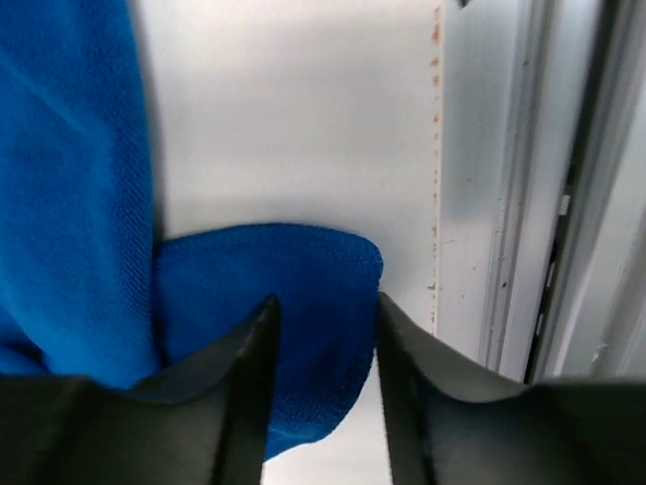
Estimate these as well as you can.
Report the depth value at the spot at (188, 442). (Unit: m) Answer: 0.057 meters.
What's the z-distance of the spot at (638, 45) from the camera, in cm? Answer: 9.2 centimeters.
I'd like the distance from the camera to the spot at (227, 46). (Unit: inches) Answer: 4.4 inches.
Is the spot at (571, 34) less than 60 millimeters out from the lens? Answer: No.
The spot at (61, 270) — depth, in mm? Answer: 155 millimeters.
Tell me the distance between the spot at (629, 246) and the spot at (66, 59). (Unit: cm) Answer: 16.6 centimeters.
